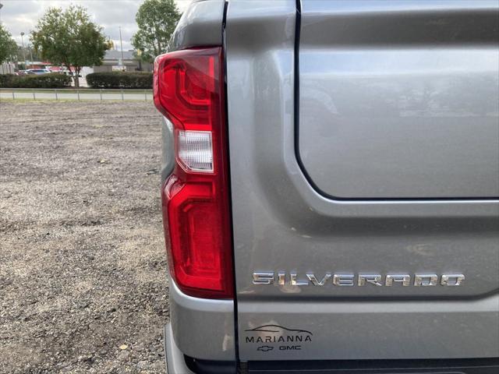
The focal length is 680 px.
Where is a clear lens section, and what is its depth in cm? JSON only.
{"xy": [196, 150], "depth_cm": 125.3}
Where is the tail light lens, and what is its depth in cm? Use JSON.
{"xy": [196, 171], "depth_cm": 125.3}
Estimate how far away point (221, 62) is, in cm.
124.9
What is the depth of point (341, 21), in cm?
124.7
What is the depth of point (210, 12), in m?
1.248
